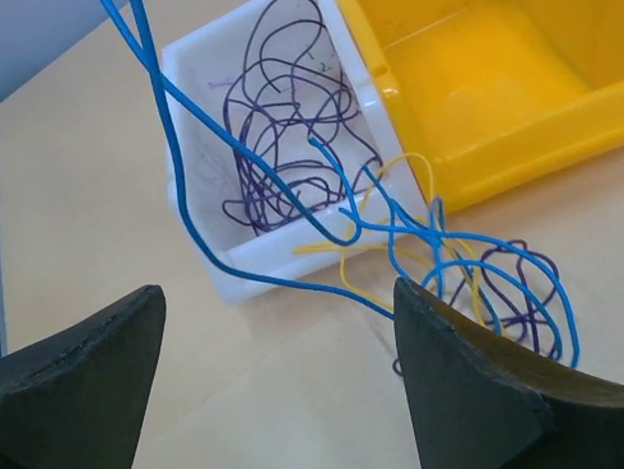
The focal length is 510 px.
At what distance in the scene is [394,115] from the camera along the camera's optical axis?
23.9cm

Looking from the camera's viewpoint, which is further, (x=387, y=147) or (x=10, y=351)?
(x=10, y=351)

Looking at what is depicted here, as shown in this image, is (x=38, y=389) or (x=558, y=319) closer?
(x=38, y=389)

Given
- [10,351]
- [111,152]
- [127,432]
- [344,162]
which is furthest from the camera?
[111,152]

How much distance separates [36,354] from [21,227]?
0.417 m

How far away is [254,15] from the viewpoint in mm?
323

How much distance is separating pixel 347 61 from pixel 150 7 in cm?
40.3

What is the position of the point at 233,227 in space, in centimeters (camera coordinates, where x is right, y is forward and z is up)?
(-4.7, 30.2, 0.4)

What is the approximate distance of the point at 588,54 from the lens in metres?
0.268

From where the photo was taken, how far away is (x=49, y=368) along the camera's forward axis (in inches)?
3.26

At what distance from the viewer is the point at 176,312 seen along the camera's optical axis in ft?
1.068

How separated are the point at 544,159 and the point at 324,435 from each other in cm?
17.0

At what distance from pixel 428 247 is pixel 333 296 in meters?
0.059

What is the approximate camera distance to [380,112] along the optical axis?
0.781 ft

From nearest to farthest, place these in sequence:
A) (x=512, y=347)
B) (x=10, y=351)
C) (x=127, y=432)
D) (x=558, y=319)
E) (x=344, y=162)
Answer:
1. (x=512, y=347)
2. (x=127, y=432)
3. (x=558, y=319)
4. (x=344, y=162)
5. (x=10, y=351)

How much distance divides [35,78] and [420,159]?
1.796ft

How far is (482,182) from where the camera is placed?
0.244 meters

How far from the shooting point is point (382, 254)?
0.935ft

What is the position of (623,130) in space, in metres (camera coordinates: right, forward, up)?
(0.142, 0.231, 0.047)

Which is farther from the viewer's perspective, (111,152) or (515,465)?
(111,152)

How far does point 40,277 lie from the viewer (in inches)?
15.76

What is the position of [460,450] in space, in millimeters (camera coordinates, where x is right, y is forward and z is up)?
(27, 92, -39)

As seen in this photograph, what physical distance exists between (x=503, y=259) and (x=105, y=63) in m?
0.474
